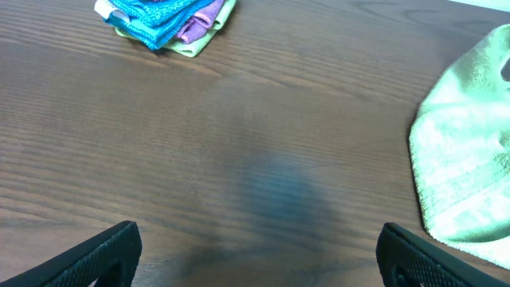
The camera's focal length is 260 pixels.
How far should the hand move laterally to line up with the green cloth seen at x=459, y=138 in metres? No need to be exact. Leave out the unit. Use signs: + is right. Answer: +0.22
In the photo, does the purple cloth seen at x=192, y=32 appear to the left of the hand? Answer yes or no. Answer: yes
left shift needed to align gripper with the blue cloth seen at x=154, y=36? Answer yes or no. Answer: yes
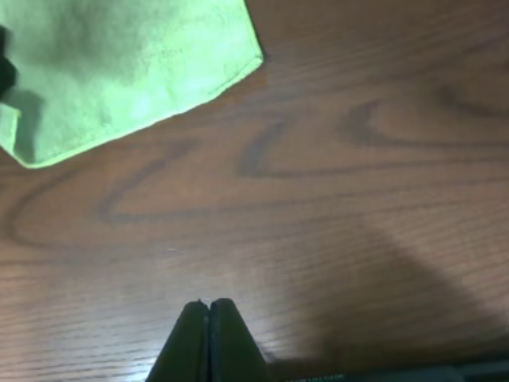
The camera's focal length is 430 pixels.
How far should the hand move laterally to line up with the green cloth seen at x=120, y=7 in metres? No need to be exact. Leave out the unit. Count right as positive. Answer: -0.08
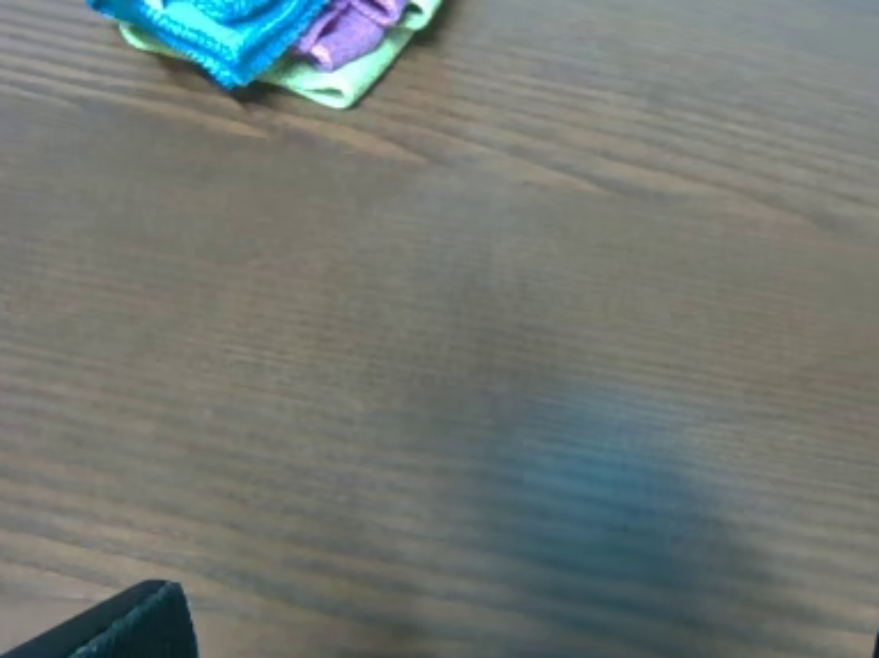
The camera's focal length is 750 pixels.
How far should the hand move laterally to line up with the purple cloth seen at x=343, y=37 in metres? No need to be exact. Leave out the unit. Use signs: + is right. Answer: -0.07
